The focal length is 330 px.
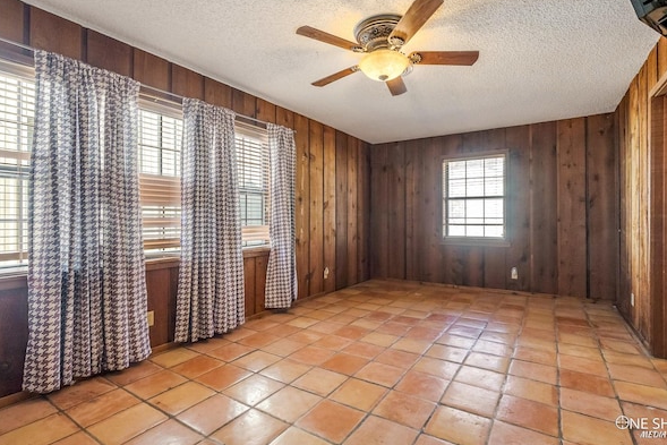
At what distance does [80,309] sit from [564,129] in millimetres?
5372

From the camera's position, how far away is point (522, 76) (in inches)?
115

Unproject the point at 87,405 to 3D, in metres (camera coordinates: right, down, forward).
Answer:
(-1.40, 1.04, 1.94)

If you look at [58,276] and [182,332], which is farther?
[182,332]

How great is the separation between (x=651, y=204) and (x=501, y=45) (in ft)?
5.52

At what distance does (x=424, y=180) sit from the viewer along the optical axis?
17.1 feet

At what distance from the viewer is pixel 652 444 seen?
1.52m

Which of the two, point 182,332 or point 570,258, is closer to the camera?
point 182,332

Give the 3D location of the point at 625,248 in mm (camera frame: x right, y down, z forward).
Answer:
(3093, 272, 3393)

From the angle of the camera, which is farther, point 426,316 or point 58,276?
point 426,316

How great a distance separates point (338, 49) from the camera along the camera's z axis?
2450mm

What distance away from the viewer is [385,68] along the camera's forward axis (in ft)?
6.81

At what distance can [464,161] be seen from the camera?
4891 millimetres

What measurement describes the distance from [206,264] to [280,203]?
111cm

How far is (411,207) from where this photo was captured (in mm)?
5334

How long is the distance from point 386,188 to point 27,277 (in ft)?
15.0

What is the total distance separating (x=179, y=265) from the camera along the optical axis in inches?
109

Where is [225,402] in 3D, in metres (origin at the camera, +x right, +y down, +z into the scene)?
(-0.62, 1.05, 1.96)

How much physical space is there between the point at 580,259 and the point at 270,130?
4.20 m

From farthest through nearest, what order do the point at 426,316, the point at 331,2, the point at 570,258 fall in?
the point at 570,258 → the point at 426,316 → the point at 331,2

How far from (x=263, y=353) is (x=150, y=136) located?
1948 mm

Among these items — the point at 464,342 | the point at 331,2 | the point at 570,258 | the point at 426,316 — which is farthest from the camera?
the point at 570,258

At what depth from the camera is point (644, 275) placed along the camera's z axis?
8.70 feet
